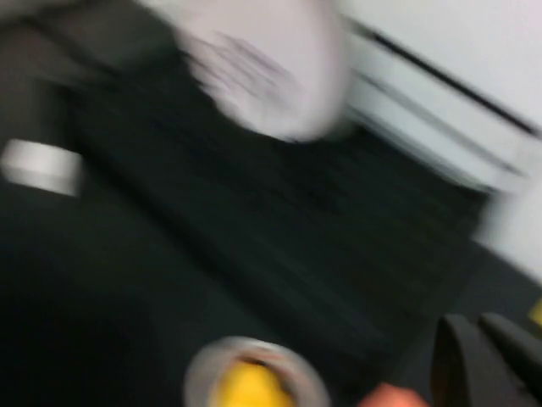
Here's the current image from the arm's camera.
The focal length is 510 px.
### I'm wondering how far the spot at pixel (x=231, y=119) is from the spot at pixel (x=397, y=329).
A. 32.4 cm
B. 21.6 cm
A

### Which one is deeper in the image, the spot at pixel (x=461, y=183) or the spot at pixel (x=397, y=329)?
A. the spot at pixel (x=397, y=329)
B. the spot at pixel (x=461, y=183)
B

### How much greater is the camera distance to the spot at pixel (x=534, y=323) than to the spot at pixel (x=301, y=362)?
A. 8.4 cm
B. 3.8 cm
C. 18.5 cm
A

### In this image, is the spot at pixel (x=231, y=119) over 200 cm away from the camera?
A. No
B. Yes
A

### Need depth of the spot at pixel (x=257, y=88) from the camera.
A. 117.8 cm
B. 61.1 cm
B

### how far the spot at pixel (x=395, y=172) from the spot at pixel (x=301, y=362)
A. 63.8 cm
B. 13.4 cm
C. 6.2 cm
D. 29.3 cm
D

### How far does the camera sit from the spot at pixel (x=395, y=172)?
A. 33.4 cm
B. 65.5 cm
B

### Please give distance of the spot at pixel (x=534, y=323) from the spot at pixel (x=461, y=183).
A. 37.1 cm
B. 19.1 cm
B

